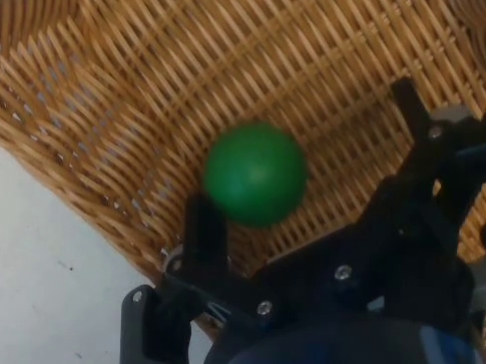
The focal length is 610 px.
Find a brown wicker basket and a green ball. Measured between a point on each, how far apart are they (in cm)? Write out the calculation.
Brown wicker basket: pixel (107, 84), depth ~ 26.1 cm
Green ball: pixel (257, 164), depth ~ 24.4 cm
Difference across the image ~ 7.2 cm
Depth difference = 26.1 - 24.4 = 1.7 cm
Total distance = sqrt(difference across the image**2 + depth difference**2) = sqrt(7.2**2 + 1.7**2) = 7.4 cm
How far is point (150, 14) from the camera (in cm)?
25.0
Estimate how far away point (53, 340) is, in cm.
36.8
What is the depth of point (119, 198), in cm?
25.1
